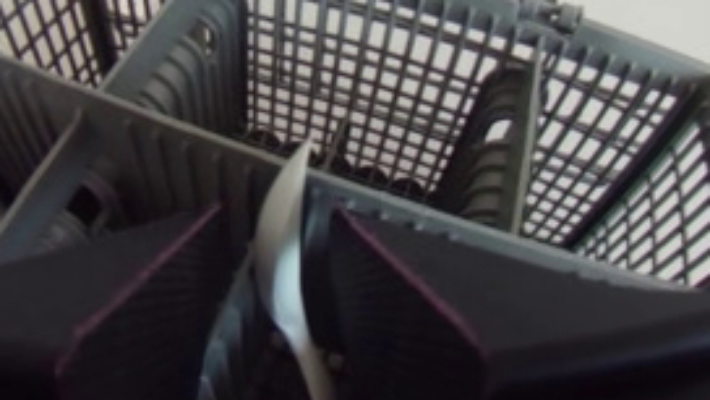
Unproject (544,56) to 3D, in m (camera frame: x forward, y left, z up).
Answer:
(0.171, -0.058, 0.041)

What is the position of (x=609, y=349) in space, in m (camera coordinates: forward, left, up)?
(0.048, -0.022, -0.014)

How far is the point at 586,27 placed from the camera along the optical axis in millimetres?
164

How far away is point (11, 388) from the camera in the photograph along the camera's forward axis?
1.58 inches

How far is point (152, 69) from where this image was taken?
0.162 metres

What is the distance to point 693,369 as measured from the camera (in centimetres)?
4.9

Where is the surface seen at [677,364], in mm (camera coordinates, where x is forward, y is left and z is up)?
(48, -30, -17)

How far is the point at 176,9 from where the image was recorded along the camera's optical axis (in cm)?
16.4

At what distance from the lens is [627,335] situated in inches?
1.93

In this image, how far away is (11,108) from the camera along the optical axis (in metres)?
0.146

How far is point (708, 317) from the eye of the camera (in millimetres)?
49

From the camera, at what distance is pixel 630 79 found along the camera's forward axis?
169mm
